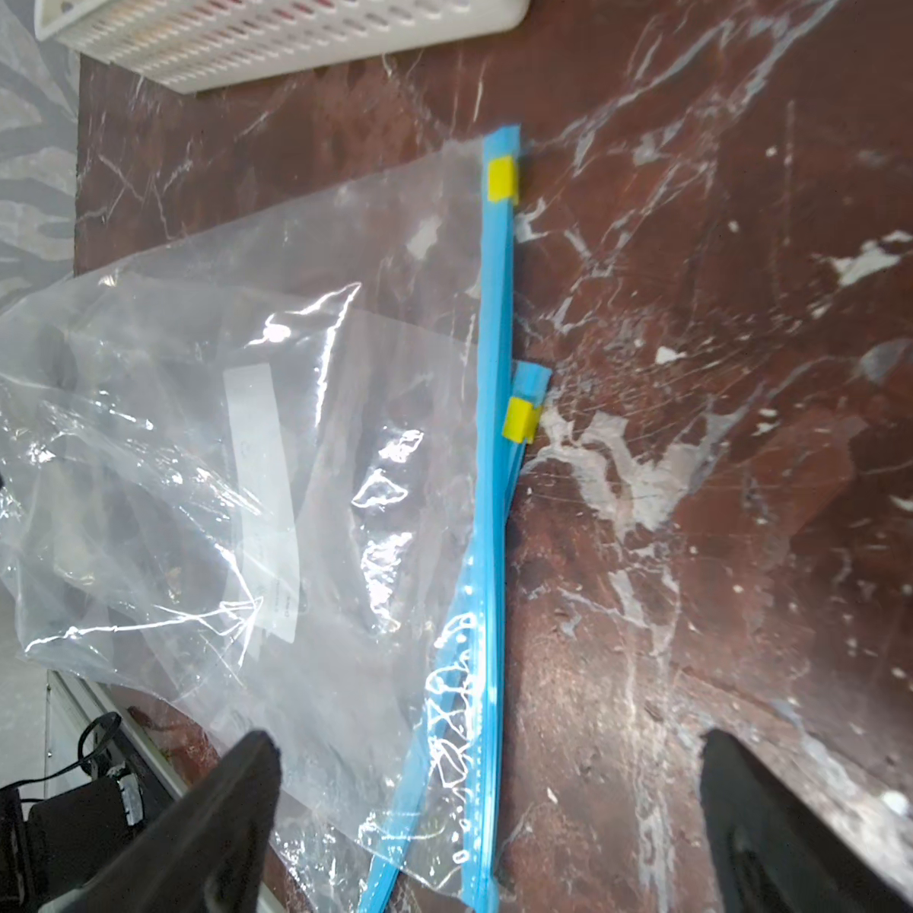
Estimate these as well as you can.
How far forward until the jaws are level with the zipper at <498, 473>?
The zipper at <498, 473>: 0.101 metres.
